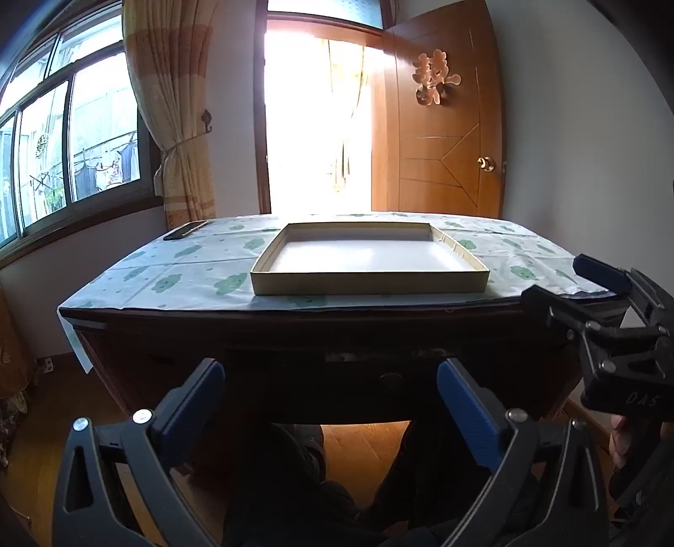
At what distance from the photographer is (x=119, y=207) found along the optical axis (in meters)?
0.87

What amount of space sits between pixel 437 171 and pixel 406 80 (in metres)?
0.54

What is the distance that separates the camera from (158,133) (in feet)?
2.59

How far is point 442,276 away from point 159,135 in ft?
3.95

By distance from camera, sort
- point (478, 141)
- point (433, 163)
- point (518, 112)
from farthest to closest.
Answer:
point (433, 163) → point (478, 141) → point (518, 112)

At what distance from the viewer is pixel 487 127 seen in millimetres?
696

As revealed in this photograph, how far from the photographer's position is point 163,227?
3.195ft

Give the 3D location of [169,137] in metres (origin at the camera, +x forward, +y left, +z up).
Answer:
(0.827, 0.697, 0.655)

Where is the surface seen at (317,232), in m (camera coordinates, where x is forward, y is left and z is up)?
(0.488, 0.023, 0.107)

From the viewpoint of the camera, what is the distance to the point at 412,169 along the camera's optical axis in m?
1.12

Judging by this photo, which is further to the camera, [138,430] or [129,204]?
[129,204]

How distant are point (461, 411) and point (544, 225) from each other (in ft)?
3.03

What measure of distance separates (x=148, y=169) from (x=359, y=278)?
1.19 m

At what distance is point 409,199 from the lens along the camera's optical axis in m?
1.20

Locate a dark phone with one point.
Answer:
[185,230]

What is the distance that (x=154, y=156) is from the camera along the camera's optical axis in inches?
33.69

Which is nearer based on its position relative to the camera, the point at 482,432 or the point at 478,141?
the point at 482,432

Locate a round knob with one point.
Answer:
[390,381]

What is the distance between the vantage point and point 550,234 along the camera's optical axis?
625 mm

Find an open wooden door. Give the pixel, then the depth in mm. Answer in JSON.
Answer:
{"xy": [442, 126], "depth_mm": 873}
